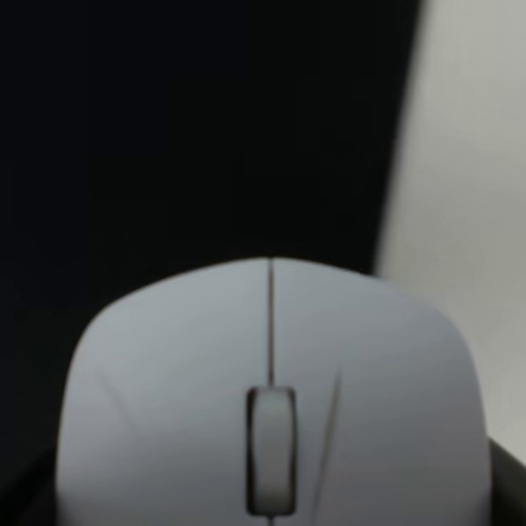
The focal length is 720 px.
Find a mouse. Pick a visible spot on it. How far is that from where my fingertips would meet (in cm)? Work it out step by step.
Where the fingertips would meet: pixel (270, 479), depth: about 12.0 cm
Mouse: pixel (272, 418), depth: about 9.5 cm
Forward = object depth - fingertip depth = 9.5 - 12.0 = -2.5 cm
Right of the fingertips: about -0.1 cm
Down from the fingertips: about -1.4 cm
Total distance = sqrt(forward^2 + right^2 + down^2) = sqrt((-2.5)^2 + (-0.1)^2 + (-1.4)^2) = 2.9 cm
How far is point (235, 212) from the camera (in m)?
0.175
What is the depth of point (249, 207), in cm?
17.4
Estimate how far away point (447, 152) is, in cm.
17.0
